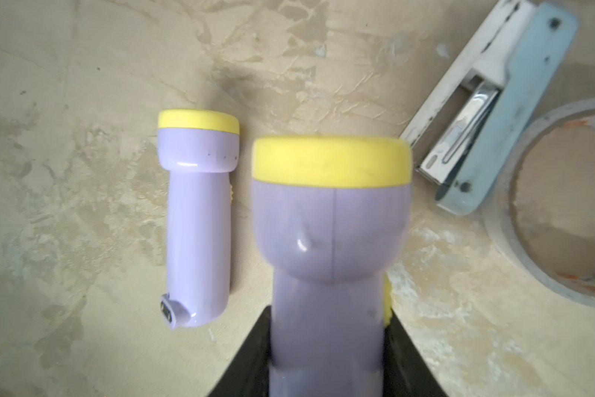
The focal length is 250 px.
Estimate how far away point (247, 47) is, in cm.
18.3
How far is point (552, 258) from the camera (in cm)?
13.9
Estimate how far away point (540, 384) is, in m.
0.141
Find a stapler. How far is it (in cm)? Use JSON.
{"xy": [506, 64], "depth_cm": 12.1}
